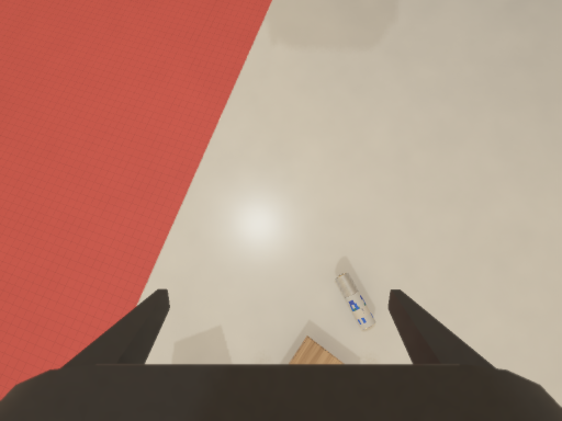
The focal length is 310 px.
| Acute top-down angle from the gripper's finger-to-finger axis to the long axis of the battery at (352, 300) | 63 degrees |
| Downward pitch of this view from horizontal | 74 degrees |
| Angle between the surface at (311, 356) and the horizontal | 0 degrees |
